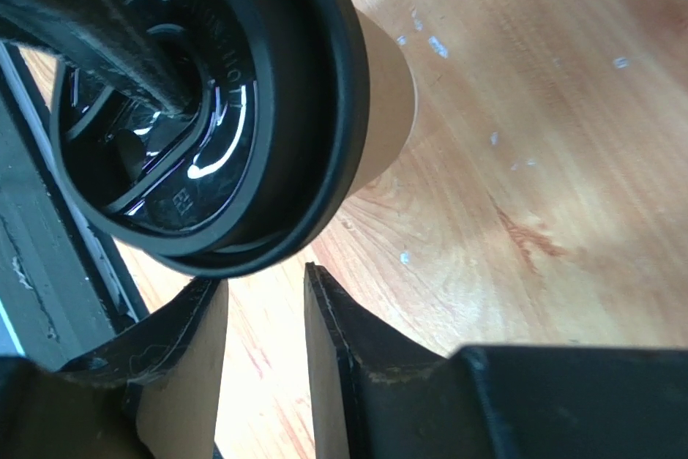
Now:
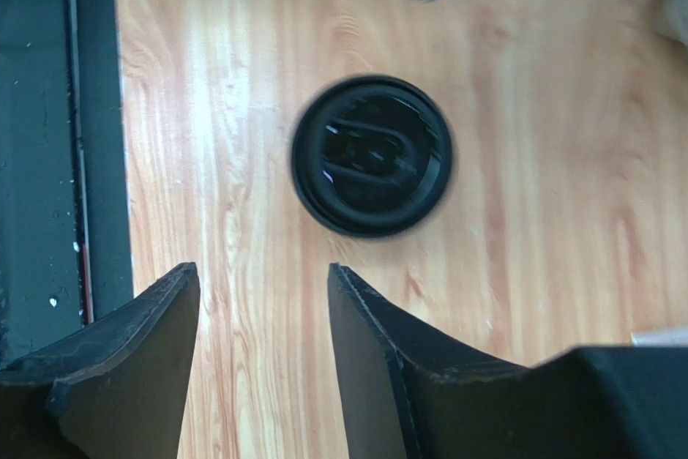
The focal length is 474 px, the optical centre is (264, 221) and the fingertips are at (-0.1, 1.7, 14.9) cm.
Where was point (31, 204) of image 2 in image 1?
[73, 311]
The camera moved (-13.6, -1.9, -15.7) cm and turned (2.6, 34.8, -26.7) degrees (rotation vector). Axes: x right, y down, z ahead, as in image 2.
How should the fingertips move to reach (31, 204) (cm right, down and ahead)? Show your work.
Same point in image 1: (73, 311)
Lens distortion: small
With the camera's turn undone = (73, 311) rotated by (-2.6, -34.8, 26.7) degrees = (-504, 139)
Shift in x = -504 − 31 = -535 px
Pixels from centre = -504 − 264 = -768 px
Depth = (focal length × move right − pixels from centre × move ahead) / shift = (474 × (-13.6) − (-768) × (-15.7)) / (-535) = (-6446.4 − 12057.6) / (-535) = -18504 / (-535) = 34.6 cm
Right of the camera = (x − centre x) × depth / focal length = (31 − 264) × 34.6 / 474 = -17.0 cm
Down from the camera = (y − centre y) × depth / focal length = (204 − 221) × 34.6 / 474 = -1.2 cm
From the fingertips = (right, down, depth) − fingertips = (-17.0, -1.2, 34.6) − (-0.1, 1.7, 14.9) = (-16.9, -2.9, 19.7) cm
Between the fingers? no
